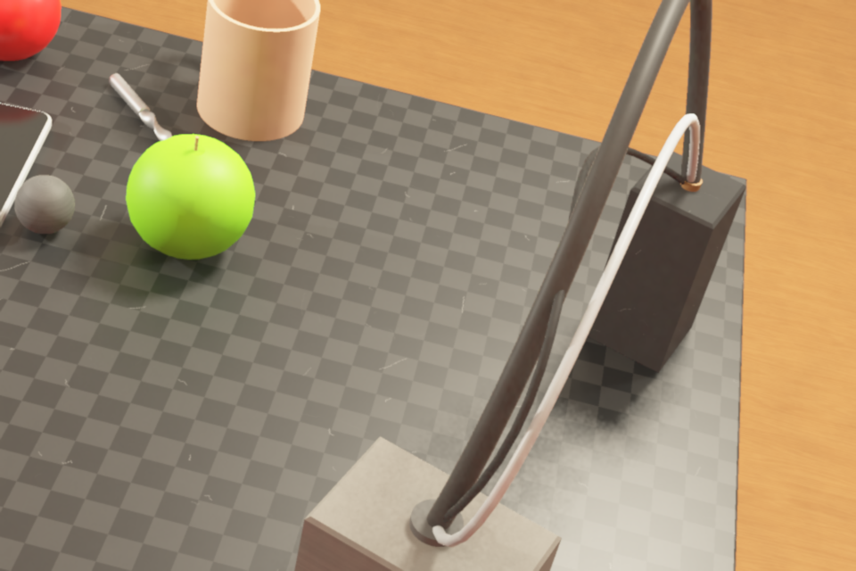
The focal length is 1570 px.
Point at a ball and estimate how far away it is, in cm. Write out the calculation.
Location: (45, 204)
Opposite edges: (14, 204), (74, 204)
Apparent size = 74 − 14 = 60 px
Actual size ≈ 3.7 cm
Depth = focal length × actual size / apparent size = 1570 × 3.7 / 60 = 96.8 cm
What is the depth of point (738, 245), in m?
1.160
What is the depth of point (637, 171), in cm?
121.0
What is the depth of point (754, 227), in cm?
231.2
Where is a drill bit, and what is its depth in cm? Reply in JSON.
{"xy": [138, 106], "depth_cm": 114.2}
